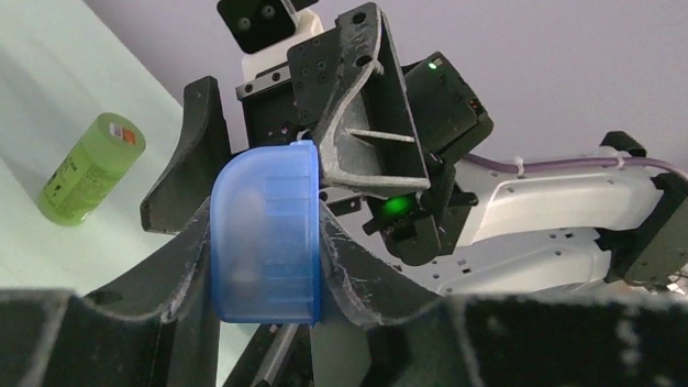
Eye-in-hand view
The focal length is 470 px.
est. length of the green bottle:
5 in.
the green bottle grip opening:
2 in.
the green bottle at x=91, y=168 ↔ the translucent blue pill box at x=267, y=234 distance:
13 in.
